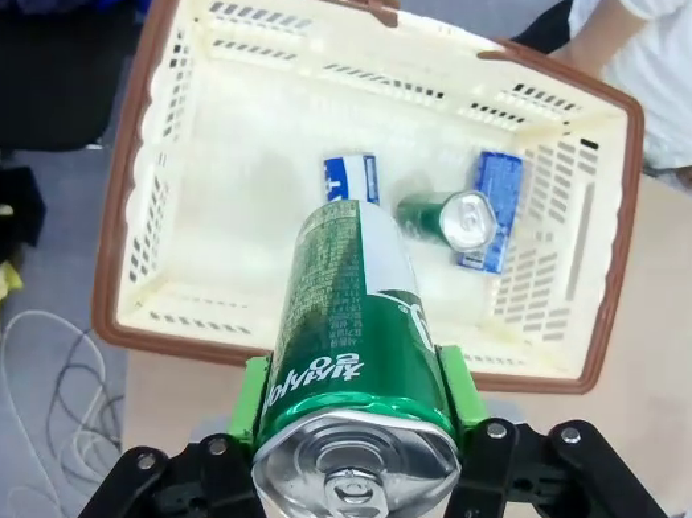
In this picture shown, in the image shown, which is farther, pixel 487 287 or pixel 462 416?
pixel 487 287

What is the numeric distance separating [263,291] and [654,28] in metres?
0.579

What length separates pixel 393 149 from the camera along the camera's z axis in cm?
50.8

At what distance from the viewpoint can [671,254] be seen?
24.51 inches

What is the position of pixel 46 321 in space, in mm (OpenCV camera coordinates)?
(-909, 195, 1257)

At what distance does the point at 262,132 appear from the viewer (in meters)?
0.476

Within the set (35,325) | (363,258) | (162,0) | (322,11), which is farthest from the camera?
(35,325)

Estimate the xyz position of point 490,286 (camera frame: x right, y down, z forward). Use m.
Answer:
(0.167, 0.032, 0.539)

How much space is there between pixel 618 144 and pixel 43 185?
142.3 centimetres

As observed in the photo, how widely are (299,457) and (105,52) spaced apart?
103.2 centimetres

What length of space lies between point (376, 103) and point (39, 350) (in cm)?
132.6

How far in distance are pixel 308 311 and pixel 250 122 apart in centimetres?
36.9

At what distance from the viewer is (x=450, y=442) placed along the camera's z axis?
0.358 ft

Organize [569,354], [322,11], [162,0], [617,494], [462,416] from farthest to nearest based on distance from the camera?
[569,354] > [322,11] > [162,0] > [462,416] > [617,494]

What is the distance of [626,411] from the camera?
0.636 meters

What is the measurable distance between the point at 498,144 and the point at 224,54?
32.2 centimetres

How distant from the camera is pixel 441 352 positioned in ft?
0.493

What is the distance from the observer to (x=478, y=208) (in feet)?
1.289

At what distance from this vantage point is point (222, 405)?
50.1 cm

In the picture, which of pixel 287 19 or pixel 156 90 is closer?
pixel 156 90

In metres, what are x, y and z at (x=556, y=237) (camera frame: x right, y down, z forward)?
(0.205, -0.021, 0.436)

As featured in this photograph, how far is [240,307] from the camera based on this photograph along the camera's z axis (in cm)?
43.1

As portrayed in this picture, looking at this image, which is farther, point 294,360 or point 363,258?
point 363,258
